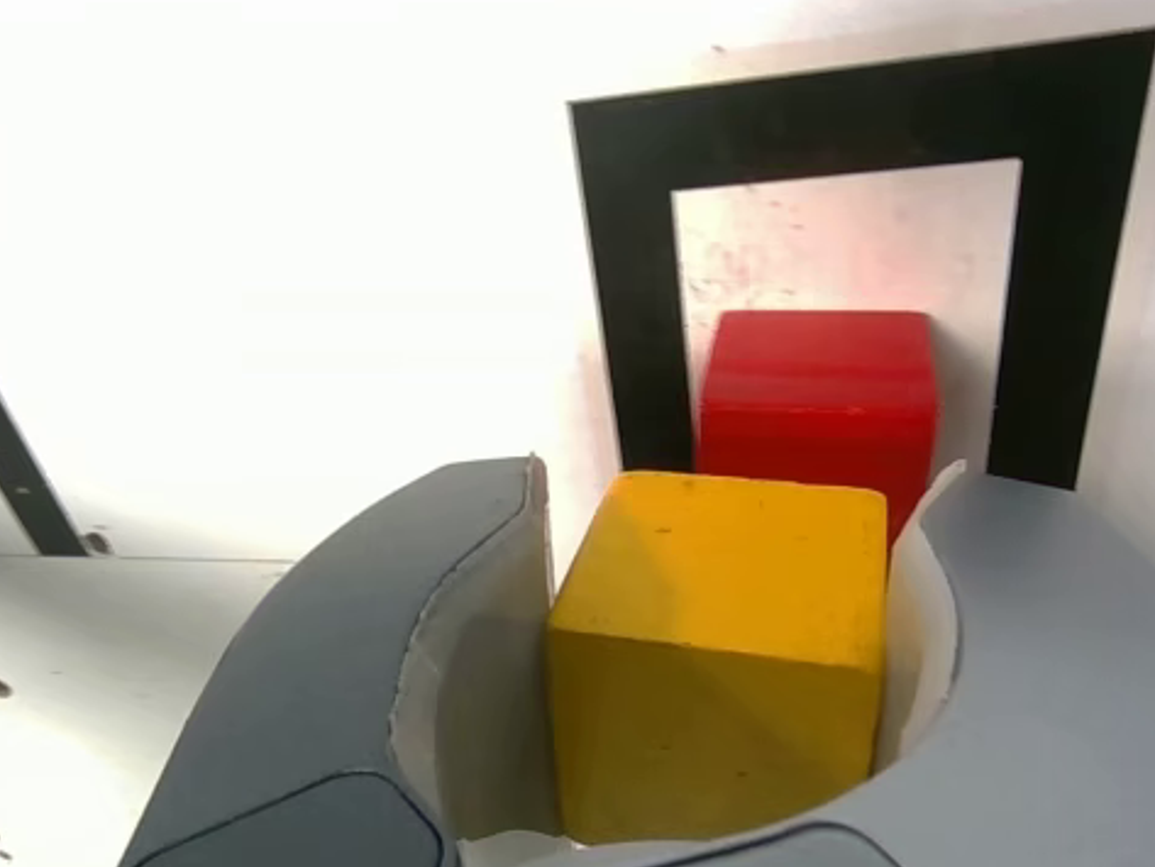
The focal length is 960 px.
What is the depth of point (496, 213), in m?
0.194
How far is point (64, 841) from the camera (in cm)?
41.2
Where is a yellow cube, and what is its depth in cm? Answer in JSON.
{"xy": [719, 609], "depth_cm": 11.4}
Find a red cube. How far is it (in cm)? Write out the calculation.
Position in the image: (816, 396)
Endpoints: (702, 408), (933, 428)
Span in pixels = sqrt((933 - 702)^2 + (428 - 408)^2) = 232 px
Physical span ≈ 3.8 cm
Depth = focal length * physical span / span in pixels = 960 * 3.8 / 232 = 15.7 cm
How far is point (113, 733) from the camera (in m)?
0.349
